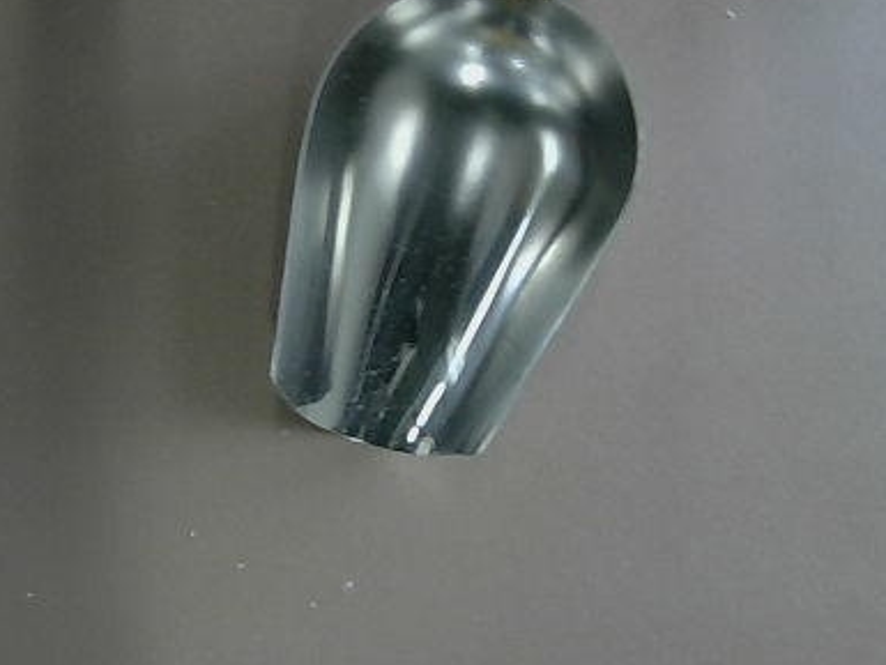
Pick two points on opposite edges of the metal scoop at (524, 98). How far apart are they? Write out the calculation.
Physical span: about 8.7 cm
Edge pixels: (340, 53), (634, 126)
Span in the image = sqrt((634 - 340)^2 + (126 - 53)^2) = 303 px
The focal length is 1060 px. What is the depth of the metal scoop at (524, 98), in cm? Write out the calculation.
Distance from the camera = focal length * physical span / span in the image = 1060 * 8.7 / 303 = 30.4 cm
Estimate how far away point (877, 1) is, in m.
0.357
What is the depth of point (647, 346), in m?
0.353
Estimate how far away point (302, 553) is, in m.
0.344
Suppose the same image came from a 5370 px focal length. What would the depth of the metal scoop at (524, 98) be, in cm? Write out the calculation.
Distance from the camera = focal length * physical span / span in the image = 5370 * 8.7 / 303 = 154.2 cm
